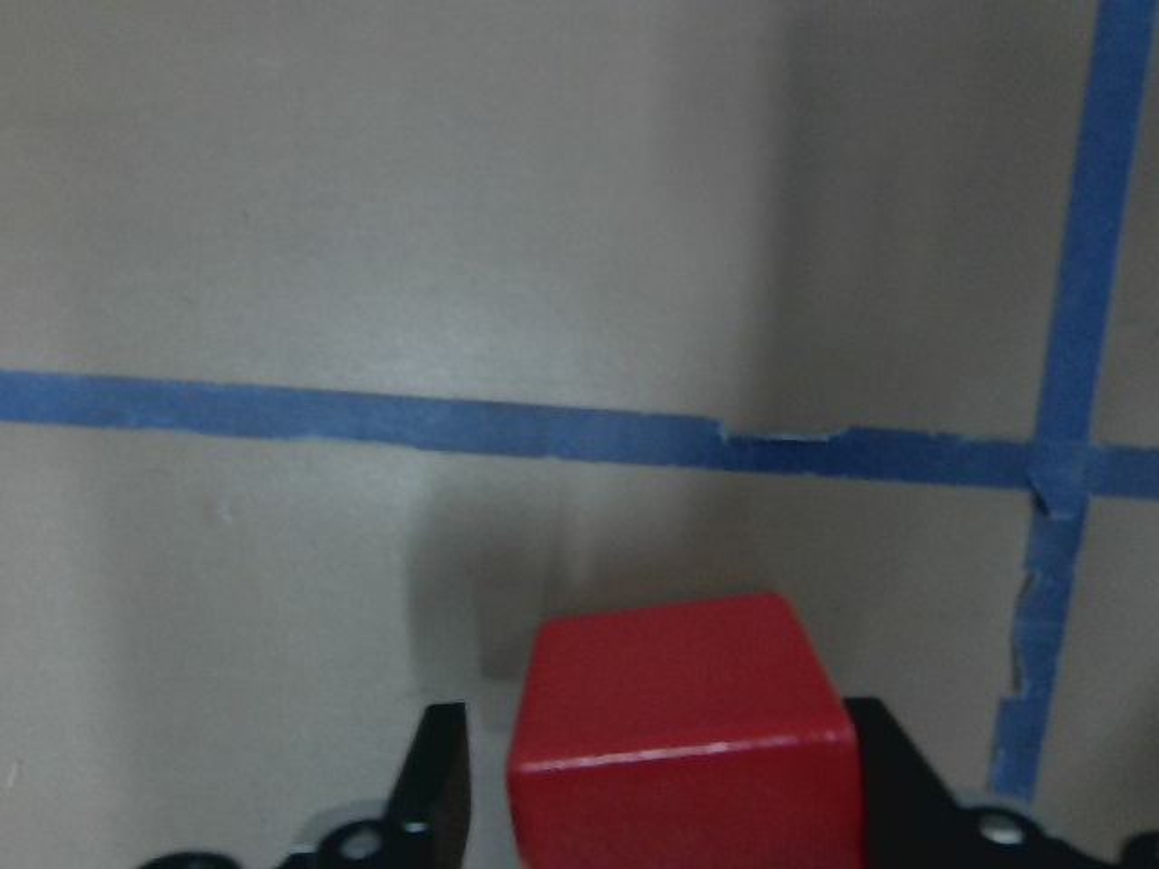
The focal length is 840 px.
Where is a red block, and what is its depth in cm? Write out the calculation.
Pixel: (680, 741)
Edges: (515, 730), (853, 730)
Span in the image = 853 - 515 = 338 px
True span ≈ 4.7 cm
Depth = focal length × true span / span in the image = 840 × 4.7 / 338 = 11.7 cm
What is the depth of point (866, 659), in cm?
16.3
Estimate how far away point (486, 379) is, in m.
0.15
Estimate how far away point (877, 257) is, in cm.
14.8
